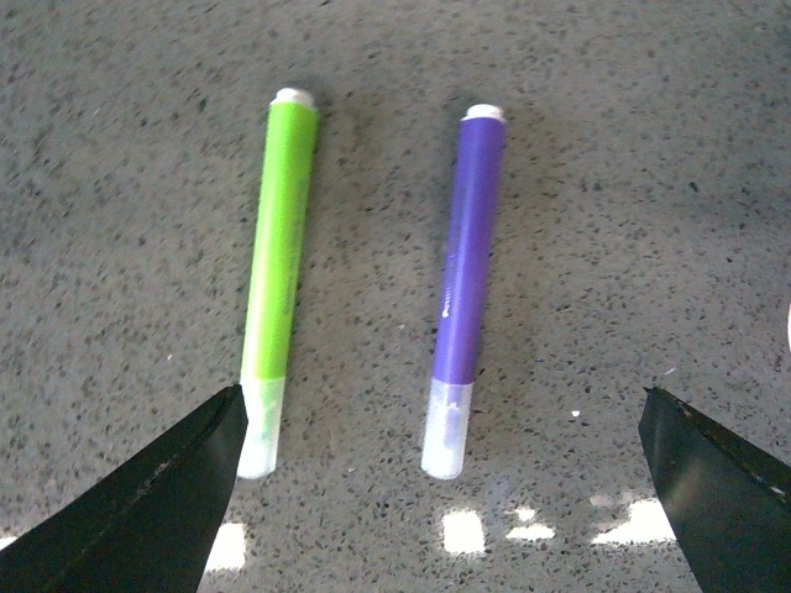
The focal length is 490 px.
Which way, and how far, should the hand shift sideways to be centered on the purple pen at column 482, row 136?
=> Right 0.021 m
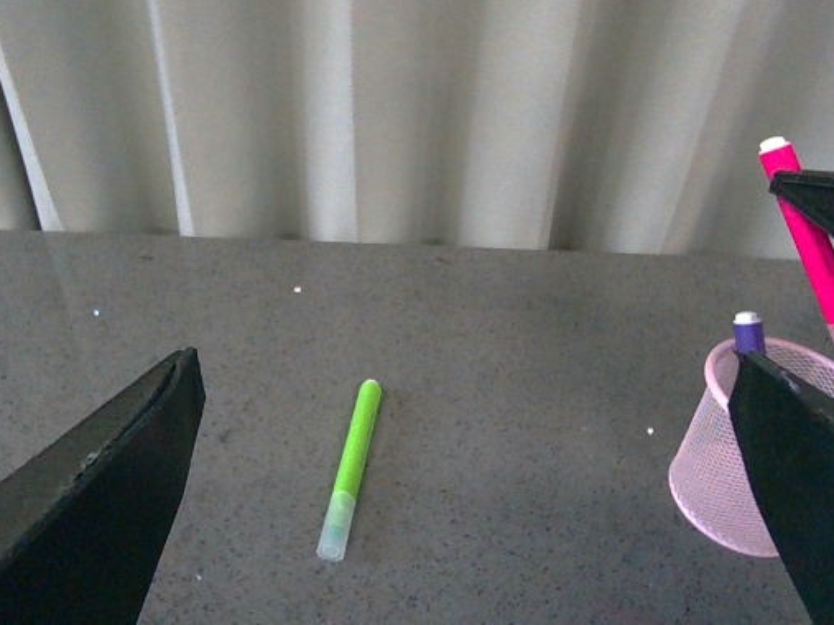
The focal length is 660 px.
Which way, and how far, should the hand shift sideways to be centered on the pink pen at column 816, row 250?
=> Right 0.172 m
